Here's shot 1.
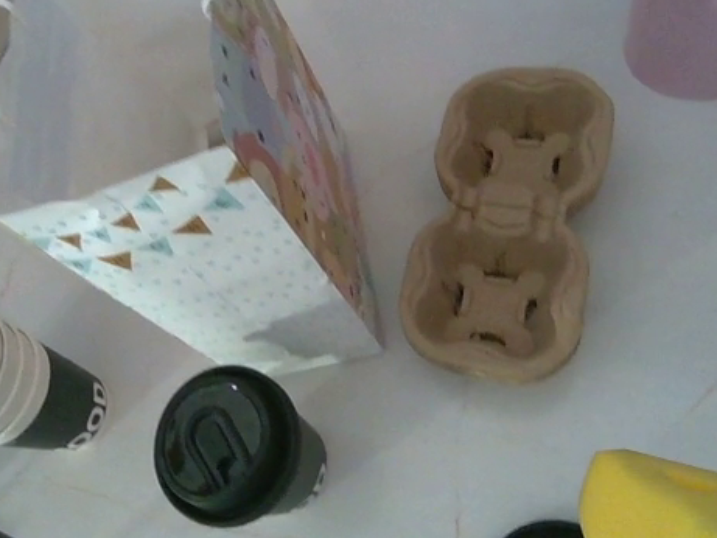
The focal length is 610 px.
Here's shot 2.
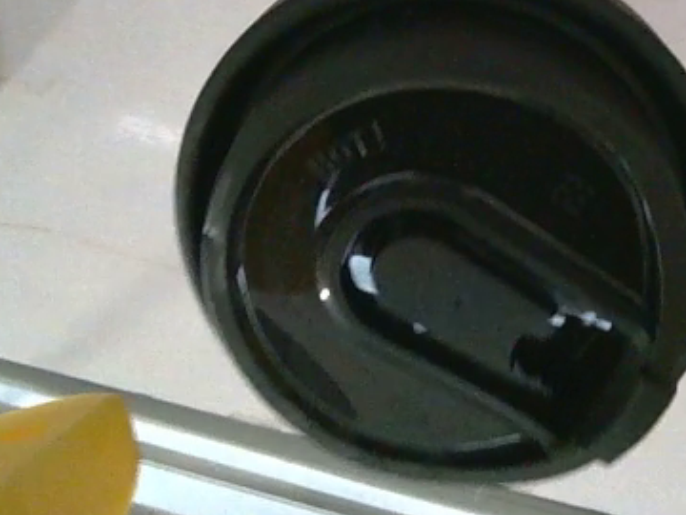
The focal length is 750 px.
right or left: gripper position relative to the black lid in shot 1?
Right.
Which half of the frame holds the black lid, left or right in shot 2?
Right.
